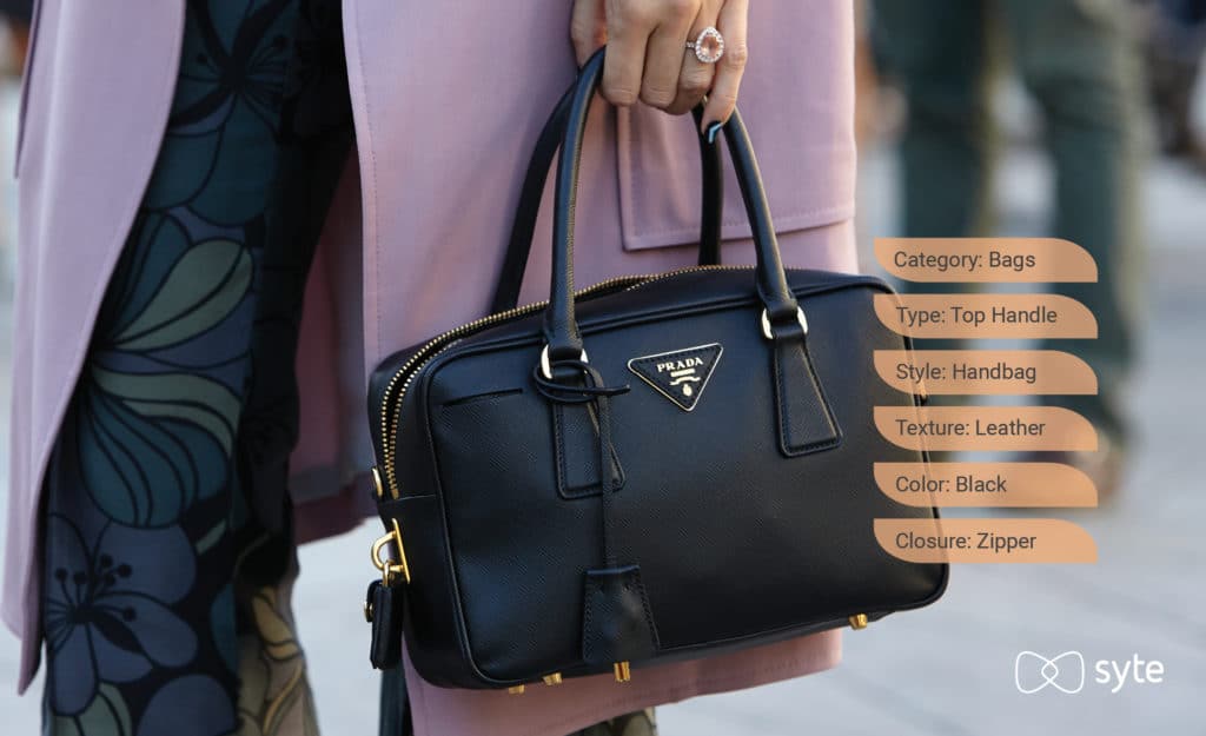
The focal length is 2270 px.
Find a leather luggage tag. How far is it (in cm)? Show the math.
Pixel: (385, 623)
Edges: (380, 581), (385, 669)
Apparent size = √((385 - 380)² + (669 - 581)²) = 88 px
True size ≈ 4.3 cm
Depth = focal length × true size / apparent size = 2270 × 4.3 / 88 = 110.9 cm
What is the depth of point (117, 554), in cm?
115.5
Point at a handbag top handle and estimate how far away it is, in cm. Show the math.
Pixel: (563, 231)
Edges: (556, 206), (781, 259)
Apparent size = √((781 - 556)² + (259 - 206)²) = 231 px
True size ≈ 11.2 cm
Depth = focal length × true size / apparent size = 2270 × 11.2 / 231 = 110.1 cm
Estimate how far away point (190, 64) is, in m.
1.155
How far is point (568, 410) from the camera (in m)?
1.082
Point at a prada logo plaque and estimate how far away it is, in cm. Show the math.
Pixel: (680, 372)
Edges: (629, 370), (715, 366)
Apparent size = √((715 - 629)² + (370 - 366)²) = 86 px
True size ≈ 4.2 cm
Depth = focal length × true size / apparent size = 2270 × 4.2 / 86 = 110.9 cm
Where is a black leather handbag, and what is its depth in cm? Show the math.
Pixel: (636, 457)
Edges: (380, 563), (906, 346)
Apparent size = √((906 - 380)² + (563 - 346)²) = 569 px
True size ≈ 27.6 cm
Depth = focal length × true size / apparent size = 2270 × 27.6 / 569 = 110.1 cm
